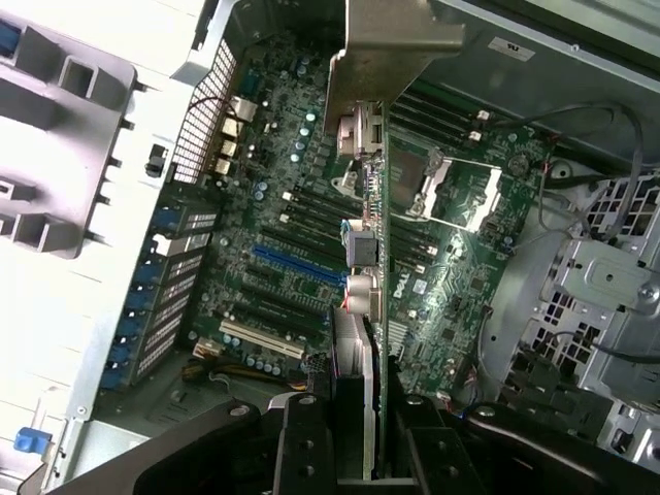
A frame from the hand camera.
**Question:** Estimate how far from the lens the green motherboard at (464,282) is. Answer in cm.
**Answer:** Roughly 41.0 centimetres.

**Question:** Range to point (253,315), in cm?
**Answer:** Depth: 40.5 centimetres.

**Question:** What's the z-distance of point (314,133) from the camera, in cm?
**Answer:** 39.1 centimetres, roughly.

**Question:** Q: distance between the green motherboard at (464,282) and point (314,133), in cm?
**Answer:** Looks like 21.0 centimetres.

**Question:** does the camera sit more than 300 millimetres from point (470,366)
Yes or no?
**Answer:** yes

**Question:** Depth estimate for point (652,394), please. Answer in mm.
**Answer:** Estimated at 342 millimetres.

